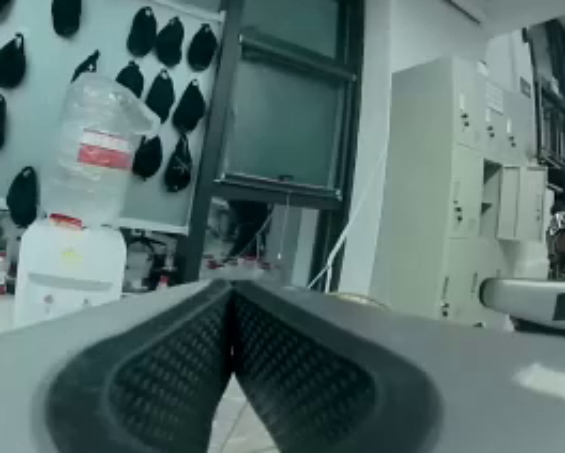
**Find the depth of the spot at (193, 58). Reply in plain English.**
1.43 metres, roughly.

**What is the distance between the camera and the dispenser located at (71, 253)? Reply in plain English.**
0.79 metres.

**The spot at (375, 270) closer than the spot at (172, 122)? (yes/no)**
No

